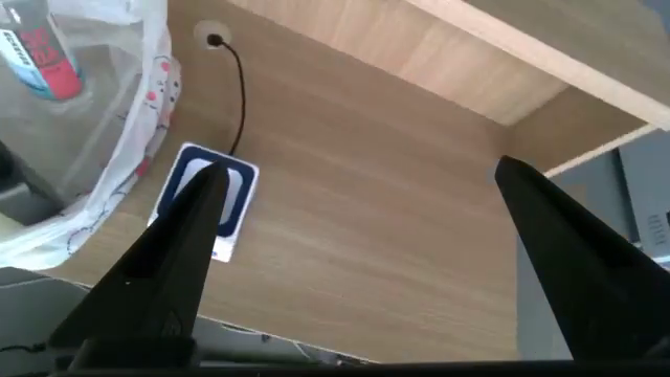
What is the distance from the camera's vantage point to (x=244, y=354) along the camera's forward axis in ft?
3.45

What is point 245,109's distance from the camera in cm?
47.6

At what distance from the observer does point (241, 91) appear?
0.48 meters
